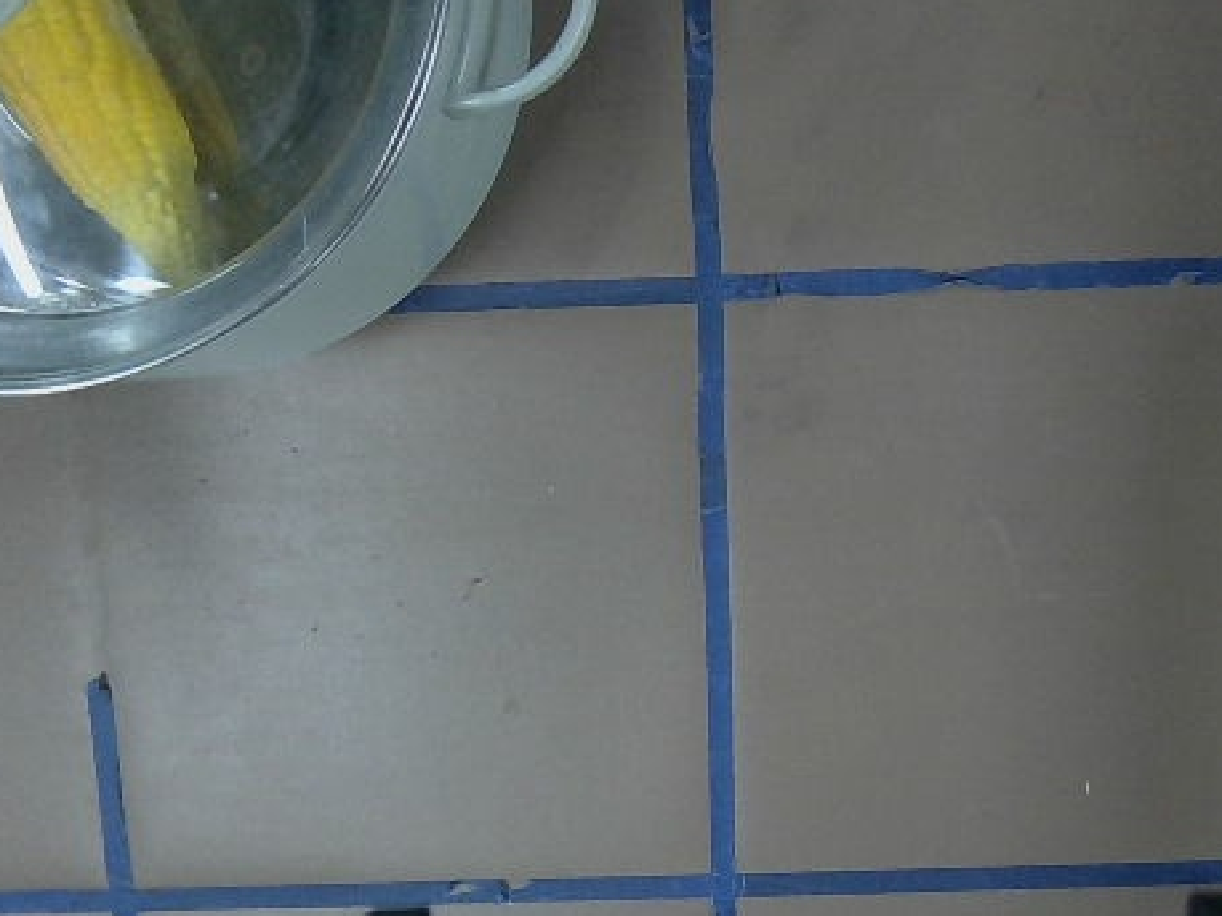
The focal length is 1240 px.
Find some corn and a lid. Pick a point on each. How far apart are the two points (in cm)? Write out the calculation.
Corn: at (75, 67), depth ≈ 36.6 cm
Lid: at (115, 147), depth ≈ 37.3 cm
Gap across the image ≈ 2.3 cm
Depth gap = 37.3 − 36.6 = 0.7 cm
Straight-line distance = √(gap across the image² + depth gap²) = √(2.3² + 0.7²) = 2.4 cm
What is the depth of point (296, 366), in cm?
47.1
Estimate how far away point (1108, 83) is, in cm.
45.1
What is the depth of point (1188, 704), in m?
0.49
